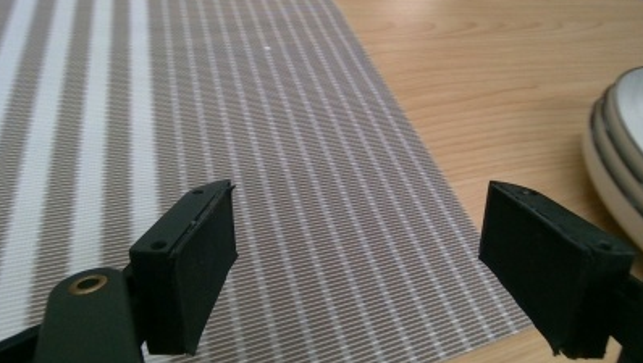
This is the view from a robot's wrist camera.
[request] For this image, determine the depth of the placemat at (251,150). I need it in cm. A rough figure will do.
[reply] 19
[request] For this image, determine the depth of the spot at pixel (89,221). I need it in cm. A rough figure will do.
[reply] 15
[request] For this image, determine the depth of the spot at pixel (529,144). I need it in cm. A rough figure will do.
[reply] 24
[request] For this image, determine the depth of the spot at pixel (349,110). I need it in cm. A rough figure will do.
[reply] 22
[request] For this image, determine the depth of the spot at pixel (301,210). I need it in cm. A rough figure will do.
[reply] 17
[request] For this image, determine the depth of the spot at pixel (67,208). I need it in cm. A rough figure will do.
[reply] 15
